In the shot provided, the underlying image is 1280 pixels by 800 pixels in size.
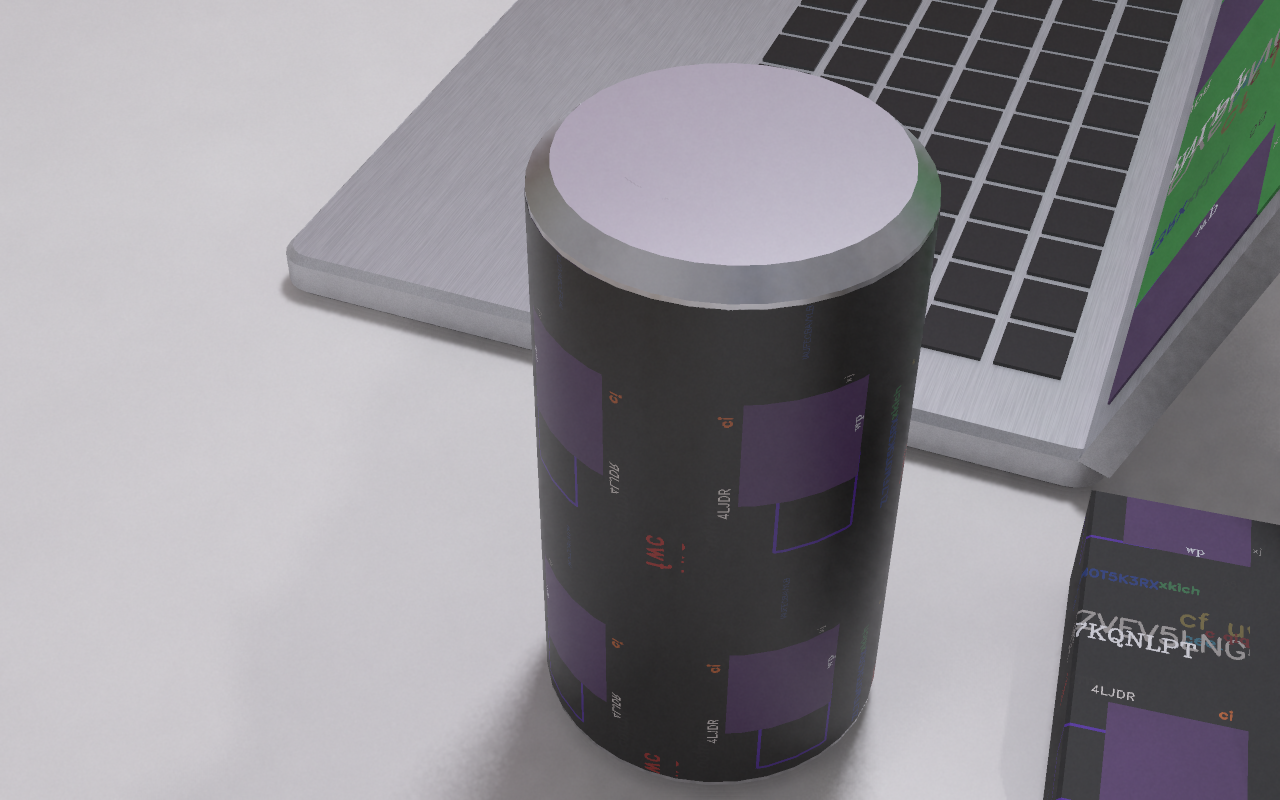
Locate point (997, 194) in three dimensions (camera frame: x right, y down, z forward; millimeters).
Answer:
(95, -55, 455)

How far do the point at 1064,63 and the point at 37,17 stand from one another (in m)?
0.325

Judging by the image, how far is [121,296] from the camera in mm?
442

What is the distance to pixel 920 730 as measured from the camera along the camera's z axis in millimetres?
337

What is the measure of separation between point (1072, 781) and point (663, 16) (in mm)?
307

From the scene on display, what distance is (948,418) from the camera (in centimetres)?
38.9

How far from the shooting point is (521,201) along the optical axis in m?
0.454

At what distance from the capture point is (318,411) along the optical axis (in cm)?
40.8

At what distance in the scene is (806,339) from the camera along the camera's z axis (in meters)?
0.253

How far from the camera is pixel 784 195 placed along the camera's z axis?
0.857 feet

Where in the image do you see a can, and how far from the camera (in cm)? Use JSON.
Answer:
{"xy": [722, 407], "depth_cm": 26.0}

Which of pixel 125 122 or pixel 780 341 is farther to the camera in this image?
pixel 125 122

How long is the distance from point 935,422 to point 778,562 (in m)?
0.117

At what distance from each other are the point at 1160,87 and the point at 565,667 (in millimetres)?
279

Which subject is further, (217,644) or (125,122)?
(125,122)

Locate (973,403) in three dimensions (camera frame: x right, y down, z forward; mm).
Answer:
(76, 1, 393)

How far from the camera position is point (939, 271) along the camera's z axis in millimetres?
431

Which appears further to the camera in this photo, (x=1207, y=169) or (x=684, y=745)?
(x=1207, y=169)
